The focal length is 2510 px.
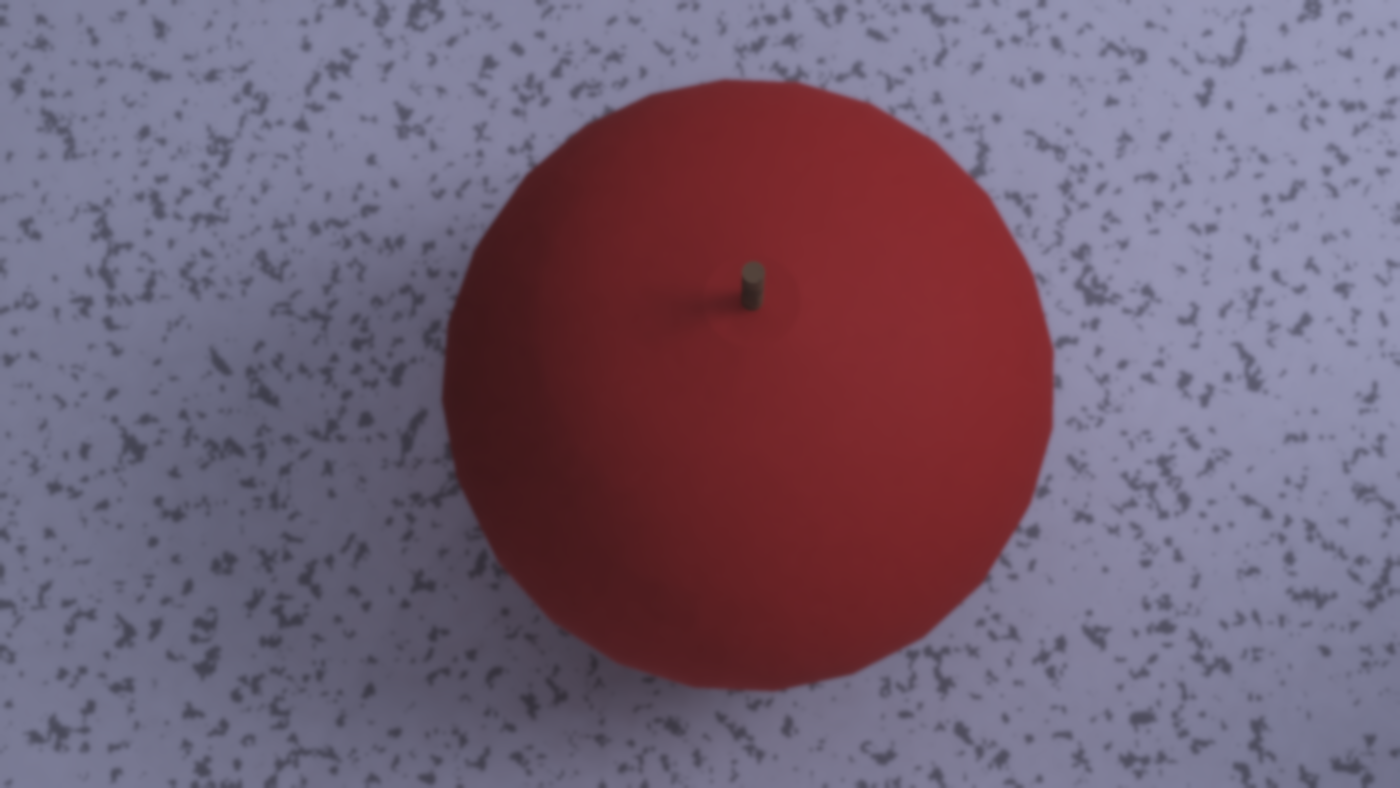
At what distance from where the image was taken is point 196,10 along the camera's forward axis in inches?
14.52

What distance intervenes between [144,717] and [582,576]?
0.082 m

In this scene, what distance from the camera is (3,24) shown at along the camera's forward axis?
0.368 meters

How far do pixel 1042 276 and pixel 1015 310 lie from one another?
2.47 inches

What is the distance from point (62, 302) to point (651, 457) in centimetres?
11.5

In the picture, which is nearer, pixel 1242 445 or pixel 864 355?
pixel 864 355

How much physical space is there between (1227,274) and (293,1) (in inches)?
5.57

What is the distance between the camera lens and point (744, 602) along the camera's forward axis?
288 mm

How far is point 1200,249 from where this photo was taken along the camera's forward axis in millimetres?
358

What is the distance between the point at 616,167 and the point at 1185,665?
110mm

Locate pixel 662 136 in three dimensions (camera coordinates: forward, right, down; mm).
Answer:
(295, -4, -30)

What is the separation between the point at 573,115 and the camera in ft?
1.195

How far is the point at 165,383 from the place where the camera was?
35.4cm

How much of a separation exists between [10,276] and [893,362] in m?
0.142

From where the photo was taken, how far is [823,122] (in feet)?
0.975

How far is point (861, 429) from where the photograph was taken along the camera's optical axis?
0.282 metres

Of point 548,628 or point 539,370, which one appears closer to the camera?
point 539,370

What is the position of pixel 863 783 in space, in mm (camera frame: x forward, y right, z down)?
(338, 22, 53)

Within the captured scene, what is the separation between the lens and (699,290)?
11.14 inches

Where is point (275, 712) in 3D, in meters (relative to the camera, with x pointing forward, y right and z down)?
(0.341, -0.058, 0.043)
